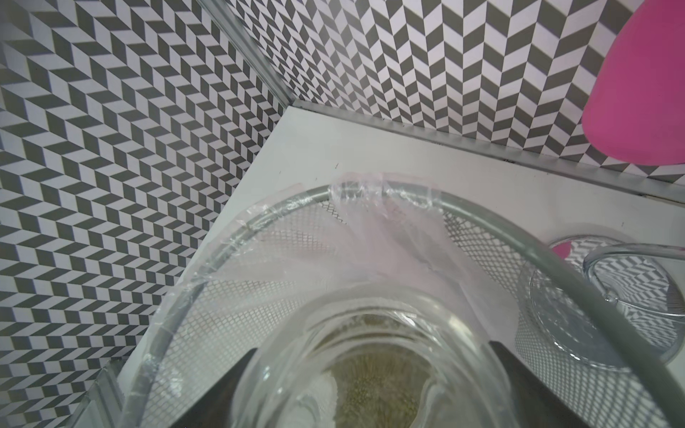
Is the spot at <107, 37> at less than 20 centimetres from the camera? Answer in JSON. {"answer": false}
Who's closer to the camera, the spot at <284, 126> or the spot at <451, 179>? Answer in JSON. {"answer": "spot at <451, 179>"}
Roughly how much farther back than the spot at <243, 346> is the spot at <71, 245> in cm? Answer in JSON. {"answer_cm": 26.4}
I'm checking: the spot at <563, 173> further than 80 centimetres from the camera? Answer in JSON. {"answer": false}
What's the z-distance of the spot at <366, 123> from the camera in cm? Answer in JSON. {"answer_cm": 50.5}
